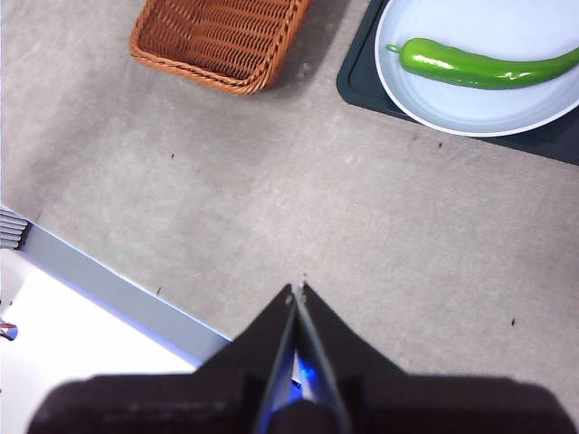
Checking: how far is the basket near (222, 38) from my camera right now? Tell me briefly.

About 18.8 inches.

Can you tell how much farther the camera is from pixel (33, 61) than from the pepper near (488, 66)? Tell me briefly.

by 10.1 inches

Tell me the distance from the viewpoint to the plate near (470, 110). Tell me briefly.

Close to 14.5 inches.

I want to know how far pixel (355, 291) is from the camera. Tell me briefly.

I'd say 14.7 inches.

From this vantage point, how far off is pixel (18, 121)? Tell me briefly.

About 23.0 inches.

So how far away from us is pixel (365, 147) in this picture? Tell me briefly.

Its depth is about 15.8 inches.

